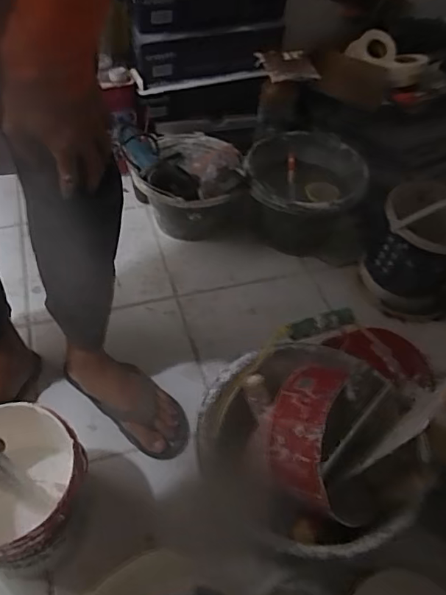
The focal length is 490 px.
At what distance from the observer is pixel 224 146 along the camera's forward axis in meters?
1.12

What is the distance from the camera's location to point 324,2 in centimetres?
118.7

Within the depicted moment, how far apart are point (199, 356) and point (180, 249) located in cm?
26.5

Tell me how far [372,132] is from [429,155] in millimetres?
156

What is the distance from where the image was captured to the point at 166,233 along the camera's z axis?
3.656 feet

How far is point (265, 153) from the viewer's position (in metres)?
1.13

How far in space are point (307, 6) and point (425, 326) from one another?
2.611 feet

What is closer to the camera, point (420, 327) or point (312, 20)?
point (420, 327)

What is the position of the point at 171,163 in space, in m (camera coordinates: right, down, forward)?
(-0.116, -0.292, 1.038)

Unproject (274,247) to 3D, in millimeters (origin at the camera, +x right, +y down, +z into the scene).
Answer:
(111, -121, 1148)

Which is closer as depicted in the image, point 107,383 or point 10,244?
point 107,383

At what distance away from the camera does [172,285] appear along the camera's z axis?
1.04 meters

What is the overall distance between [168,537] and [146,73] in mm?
944

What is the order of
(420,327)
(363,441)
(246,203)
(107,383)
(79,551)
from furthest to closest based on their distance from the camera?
(246,203) → (420,327) → (107,383) → (79,551) → (363,441)

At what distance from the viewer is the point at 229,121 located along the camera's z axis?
4.054ft

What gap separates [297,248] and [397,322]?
10.52 inches

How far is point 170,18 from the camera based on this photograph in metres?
1.04

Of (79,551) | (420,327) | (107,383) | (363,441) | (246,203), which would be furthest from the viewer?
(246,203)

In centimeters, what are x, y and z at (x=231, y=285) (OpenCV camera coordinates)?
(1.1, -3.2, 106.4)

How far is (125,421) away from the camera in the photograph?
0.79m

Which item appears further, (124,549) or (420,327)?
(420,327)

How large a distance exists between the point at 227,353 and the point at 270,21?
747mm

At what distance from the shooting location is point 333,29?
1.22m
